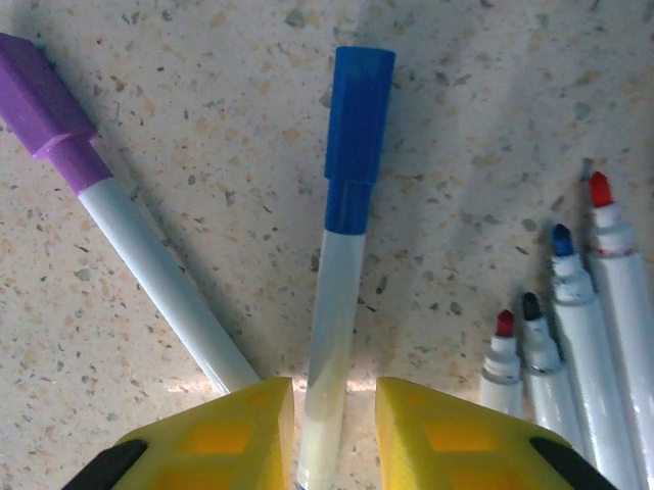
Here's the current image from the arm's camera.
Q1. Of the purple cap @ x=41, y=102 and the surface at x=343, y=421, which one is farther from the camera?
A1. surface at x=343, y=421

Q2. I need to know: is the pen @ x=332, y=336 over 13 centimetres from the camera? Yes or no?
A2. no

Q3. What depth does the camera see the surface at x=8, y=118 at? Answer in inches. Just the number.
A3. 3

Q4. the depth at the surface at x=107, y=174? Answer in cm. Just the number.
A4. 9

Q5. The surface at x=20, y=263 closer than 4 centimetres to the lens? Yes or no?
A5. no

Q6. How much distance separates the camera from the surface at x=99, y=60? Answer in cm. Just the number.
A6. 9

